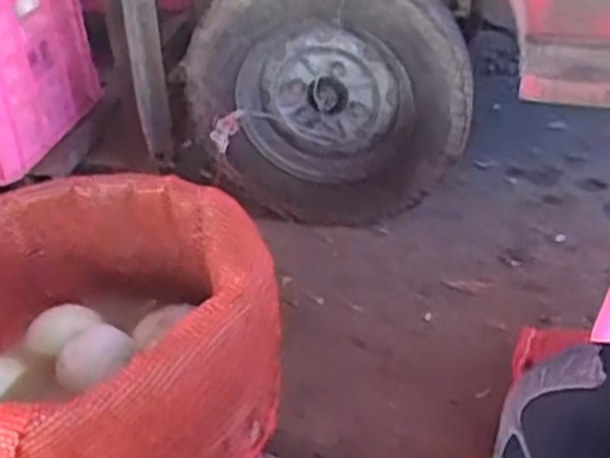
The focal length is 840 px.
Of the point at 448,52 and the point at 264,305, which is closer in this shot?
the point at 264,305

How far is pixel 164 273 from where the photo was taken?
33.17 inches

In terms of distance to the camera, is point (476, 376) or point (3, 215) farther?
point (476, 376)

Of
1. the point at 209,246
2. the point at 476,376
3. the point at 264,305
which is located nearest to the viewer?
the point at 264,305

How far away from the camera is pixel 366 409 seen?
1.080m

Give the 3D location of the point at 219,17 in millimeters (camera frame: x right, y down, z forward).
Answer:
(-115, -288, 1143)

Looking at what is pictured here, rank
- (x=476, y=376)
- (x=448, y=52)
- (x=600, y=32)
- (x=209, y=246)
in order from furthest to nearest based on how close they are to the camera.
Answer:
(x=600, y=32)
(x=448, y=52)
(x=476, y=376)
(x=209, y=246)

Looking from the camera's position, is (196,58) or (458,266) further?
(458,266)

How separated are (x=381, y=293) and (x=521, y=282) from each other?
24.9cm

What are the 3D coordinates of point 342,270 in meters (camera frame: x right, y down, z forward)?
(0.060, 0.067, 1.346)

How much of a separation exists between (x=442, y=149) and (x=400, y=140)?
73 mm

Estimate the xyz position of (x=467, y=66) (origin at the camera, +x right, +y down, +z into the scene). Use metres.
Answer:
(0.264, -0.264, 1.359)

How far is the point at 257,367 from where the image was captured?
0.685 metres

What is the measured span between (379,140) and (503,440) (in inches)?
37.29

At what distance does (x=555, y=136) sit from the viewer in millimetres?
2076

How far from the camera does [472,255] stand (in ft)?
4.725

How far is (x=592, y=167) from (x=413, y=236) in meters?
0.550

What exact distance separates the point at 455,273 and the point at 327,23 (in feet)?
1.539

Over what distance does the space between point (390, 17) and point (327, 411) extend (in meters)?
0.558

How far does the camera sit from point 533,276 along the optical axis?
138.1cm

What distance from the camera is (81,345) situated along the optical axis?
2.555ft

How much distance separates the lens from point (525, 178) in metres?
1.765

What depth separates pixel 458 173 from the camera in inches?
68.05
